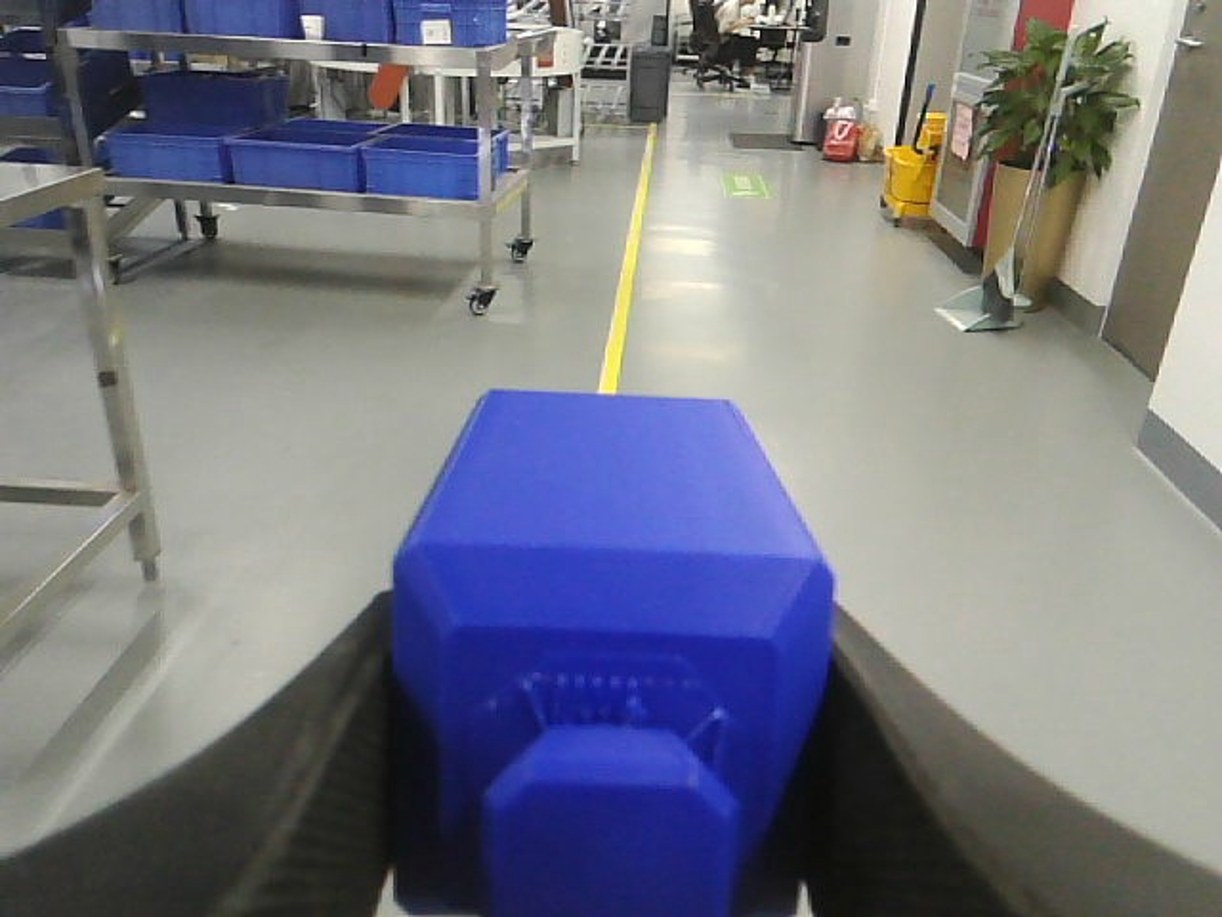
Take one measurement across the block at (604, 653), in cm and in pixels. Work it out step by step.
True span ≈ 4.5 cm
Endpoints: (392, 653), (831, 653)
Apparent span = 831 − 392 = 439 px
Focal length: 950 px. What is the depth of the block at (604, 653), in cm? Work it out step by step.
Distance = focal length × true span / apparent span = 950 × 4.5 / 439 = 9.7 cm
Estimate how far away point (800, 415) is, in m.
2.682
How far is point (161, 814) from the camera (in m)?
0.069
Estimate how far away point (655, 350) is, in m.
3.103
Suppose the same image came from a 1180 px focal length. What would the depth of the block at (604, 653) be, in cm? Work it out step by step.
Distance = focal length × true span / apparent span = 1180 × 4.5 / 439 = 12.1 cm
